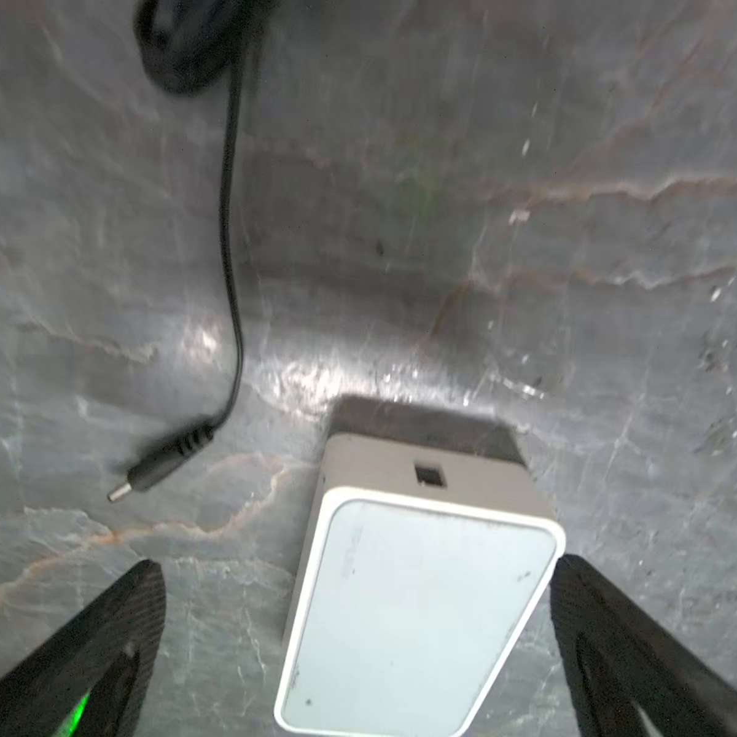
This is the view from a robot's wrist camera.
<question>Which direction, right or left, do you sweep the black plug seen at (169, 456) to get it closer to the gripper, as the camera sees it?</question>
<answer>right</answer>
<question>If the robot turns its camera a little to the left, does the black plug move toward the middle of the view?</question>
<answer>yes</answer>
